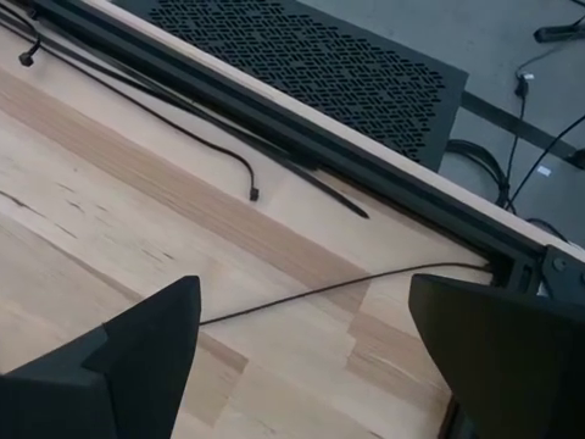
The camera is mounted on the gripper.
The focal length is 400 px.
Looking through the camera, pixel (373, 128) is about 626 millimeters away.
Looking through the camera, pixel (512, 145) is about 1379 millimeters away.
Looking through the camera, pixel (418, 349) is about 260 millimeters away.
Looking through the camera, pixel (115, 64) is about 293 millimeters away.
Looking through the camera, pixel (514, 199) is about 1309 millimeters away.
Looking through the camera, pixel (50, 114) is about 273 millimeters away.
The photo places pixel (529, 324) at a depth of 73 millimeters.
